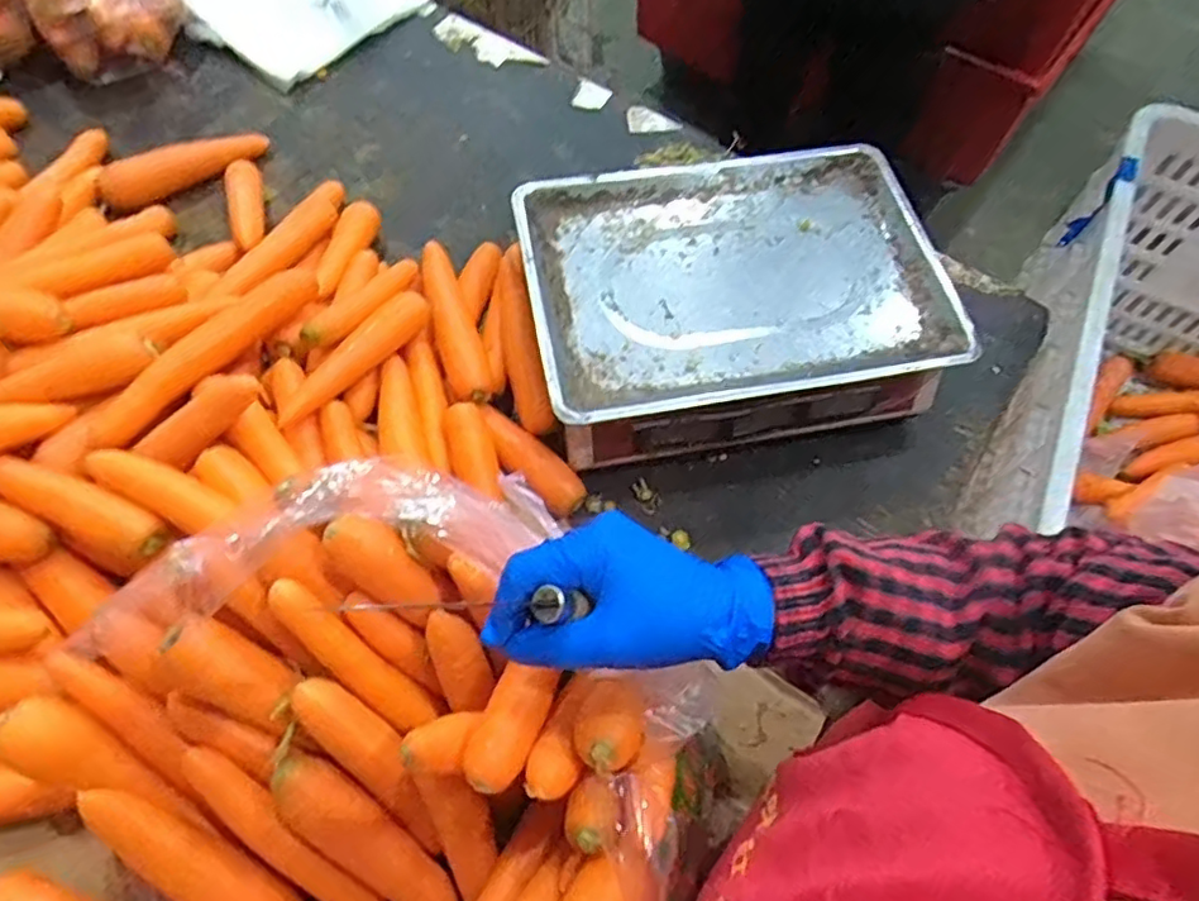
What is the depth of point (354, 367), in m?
0.565
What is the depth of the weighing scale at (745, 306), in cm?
63.4
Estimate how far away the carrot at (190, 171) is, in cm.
72.1
